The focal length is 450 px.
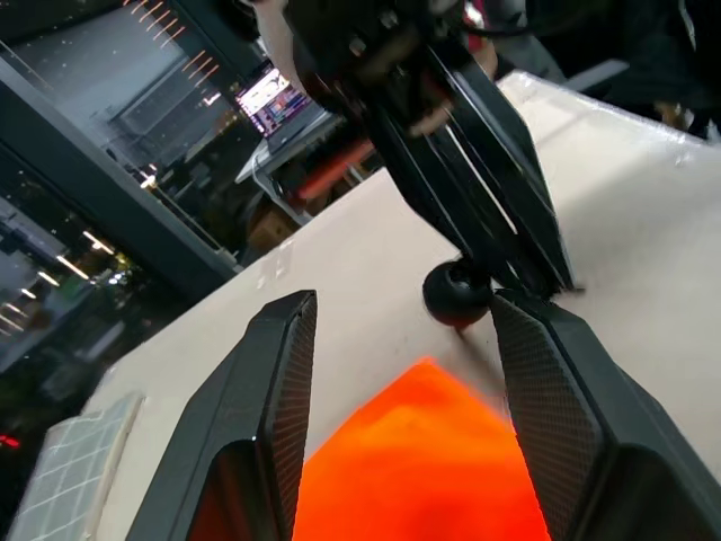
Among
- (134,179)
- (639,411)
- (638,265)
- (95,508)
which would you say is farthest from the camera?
(134,179)

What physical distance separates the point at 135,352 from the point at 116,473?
0.284 metres

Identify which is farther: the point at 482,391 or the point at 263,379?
the point at 482,391

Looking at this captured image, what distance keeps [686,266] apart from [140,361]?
2.216 ft

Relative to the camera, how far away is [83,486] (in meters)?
0.439

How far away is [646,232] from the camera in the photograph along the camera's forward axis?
250mm

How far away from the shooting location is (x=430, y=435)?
212mm

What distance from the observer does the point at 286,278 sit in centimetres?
53.7

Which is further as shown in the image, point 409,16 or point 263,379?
point 409,16

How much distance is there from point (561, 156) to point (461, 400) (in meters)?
0.232

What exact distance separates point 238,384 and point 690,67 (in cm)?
107.9

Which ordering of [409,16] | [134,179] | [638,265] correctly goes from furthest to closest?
1. [134,179]
2. [638,265]
3. [409,16]

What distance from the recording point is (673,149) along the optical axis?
0.926 ft

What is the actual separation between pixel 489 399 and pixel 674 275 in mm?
111

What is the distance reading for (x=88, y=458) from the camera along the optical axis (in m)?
0.471

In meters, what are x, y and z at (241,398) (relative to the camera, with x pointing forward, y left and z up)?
(0.065, 0.018, -0.018)

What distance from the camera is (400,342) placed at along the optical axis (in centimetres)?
31.7

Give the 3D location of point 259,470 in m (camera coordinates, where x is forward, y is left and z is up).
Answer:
(0.060, 0.014, -0.027)

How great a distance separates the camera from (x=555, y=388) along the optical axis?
70 millimetres

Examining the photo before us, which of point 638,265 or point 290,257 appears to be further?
point 290,257

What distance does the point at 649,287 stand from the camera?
22.3cm

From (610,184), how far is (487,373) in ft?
0.521

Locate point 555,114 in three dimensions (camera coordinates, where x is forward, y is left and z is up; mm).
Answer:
(408, -179, 146)
